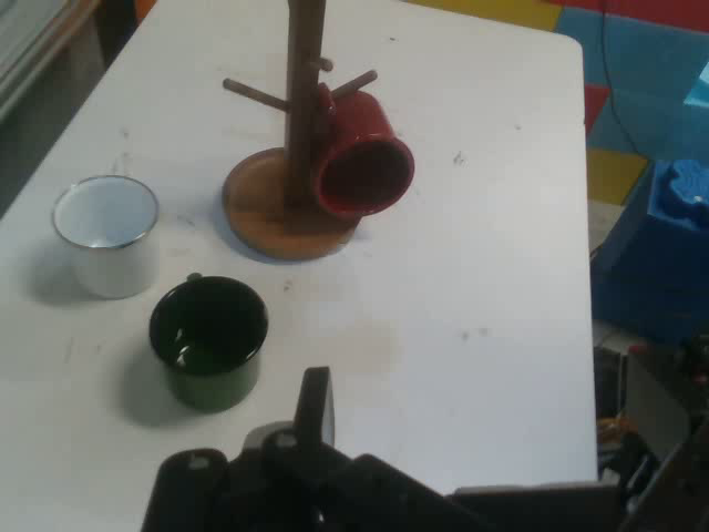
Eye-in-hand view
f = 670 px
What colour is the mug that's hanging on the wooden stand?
Red
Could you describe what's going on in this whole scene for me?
A white table holds a wooden mug stand with a red mug hanging on it, and a white mug and a green mug stand nearby. Part of a dark robotic gripper reaches in from the bottom of the view. Beyond the table there is a colourful floor or mat and a blue object on the right.
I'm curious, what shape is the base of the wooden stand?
The base of the wooden stand is round, like a flat disc.
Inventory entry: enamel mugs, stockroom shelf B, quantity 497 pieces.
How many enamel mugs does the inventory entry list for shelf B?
497 pieces
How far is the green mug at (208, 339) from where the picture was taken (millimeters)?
605 mm.
